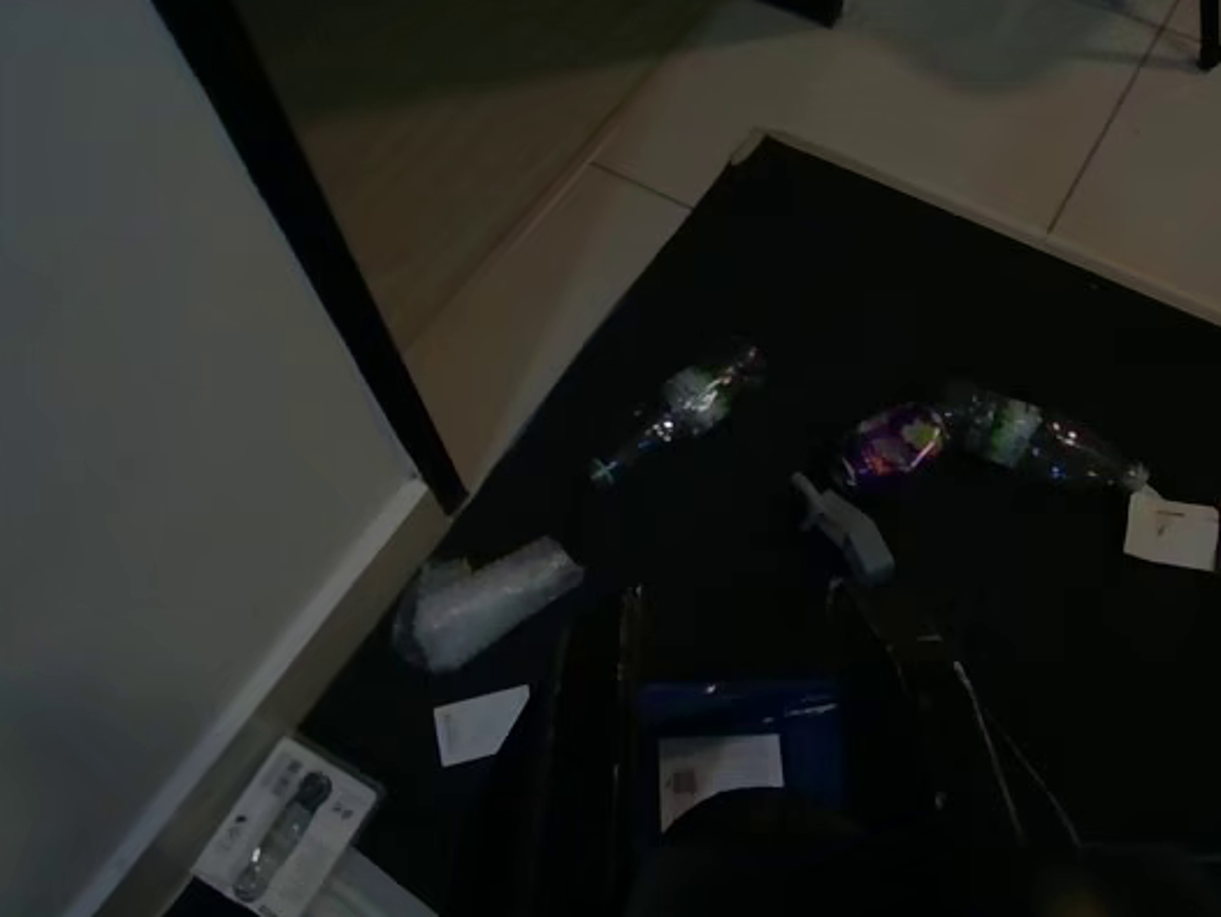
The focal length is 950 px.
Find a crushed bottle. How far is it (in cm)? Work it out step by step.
Position in the image: (695, 400)
Edge pixels: (591, 470), (761, 356)
Apparent size = √((761 − 591)² + (470 − 356)²) = 205 px
True size ≈ 19.6 cm
Depth = focal length × true size / apparent size = 950 × 19.6 / 205 = 90.8 cm
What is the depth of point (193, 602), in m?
0.628
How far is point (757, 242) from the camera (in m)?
1.026
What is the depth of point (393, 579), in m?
0.839
